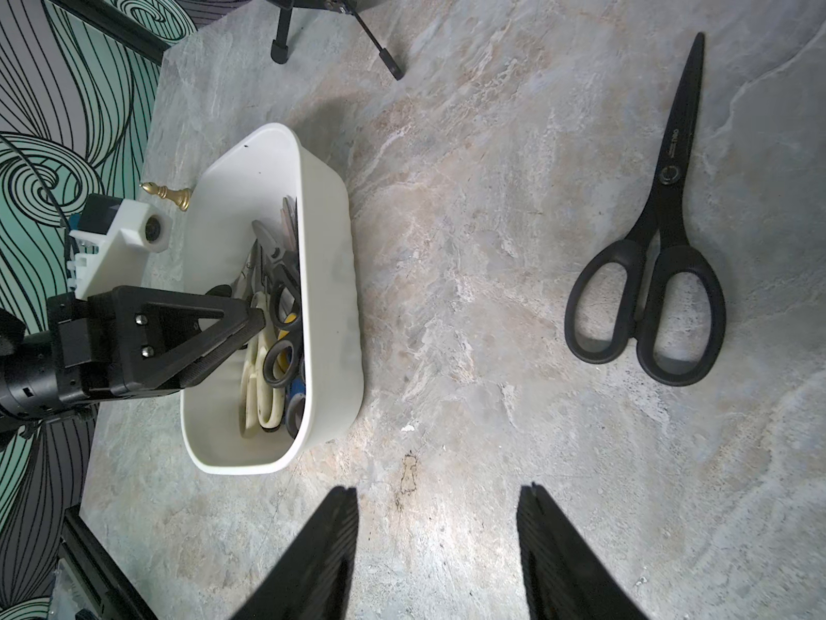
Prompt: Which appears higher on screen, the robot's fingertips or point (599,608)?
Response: The robot's fingertips.

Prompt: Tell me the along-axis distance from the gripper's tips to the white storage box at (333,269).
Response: 18.0 cm.

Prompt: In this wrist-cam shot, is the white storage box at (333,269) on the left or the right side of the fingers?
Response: Left.

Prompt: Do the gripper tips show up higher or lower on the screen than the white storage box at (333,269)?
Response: Lower.

